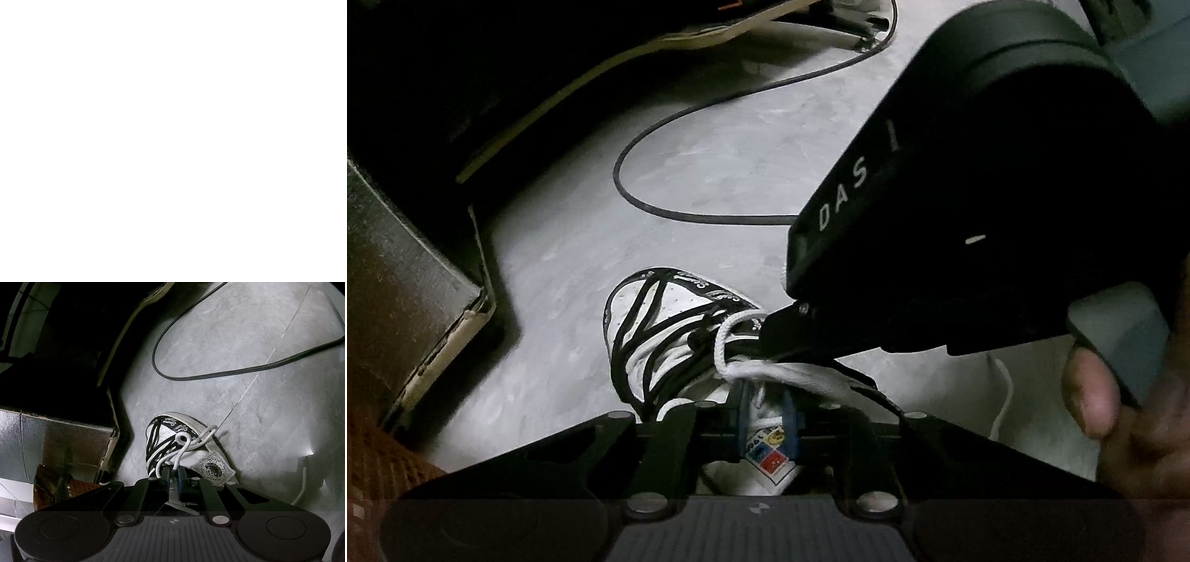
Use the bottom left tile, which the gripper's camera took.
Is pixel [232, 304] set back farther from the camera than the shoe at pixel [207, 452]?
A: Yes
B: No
A: Yes
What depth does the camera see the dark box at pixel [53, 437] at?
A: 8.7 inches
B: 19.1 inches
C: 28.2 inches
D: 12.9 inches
D: 12.9 inches
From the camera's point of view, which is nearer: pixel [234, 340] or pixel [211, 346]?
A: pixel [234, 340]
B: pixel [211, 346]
A: pixel [234, 340]
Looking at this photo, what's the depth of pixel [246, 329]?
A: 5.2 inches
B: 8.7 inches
B: 8.7 inches
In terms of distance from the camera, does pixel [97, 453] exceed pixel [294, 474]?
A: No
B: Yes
B: Yes
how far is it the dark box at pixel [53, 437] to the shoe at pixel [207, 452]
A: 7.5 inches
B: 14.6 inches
B: 14.6 inches
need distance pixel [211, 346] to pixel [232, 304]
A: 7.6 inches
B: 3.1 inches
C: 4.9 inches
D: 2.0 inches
C: 4.9 inches
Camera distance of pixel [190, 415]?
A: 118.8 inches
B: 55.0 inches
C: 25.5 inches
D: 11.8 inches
D: 11.8 inches
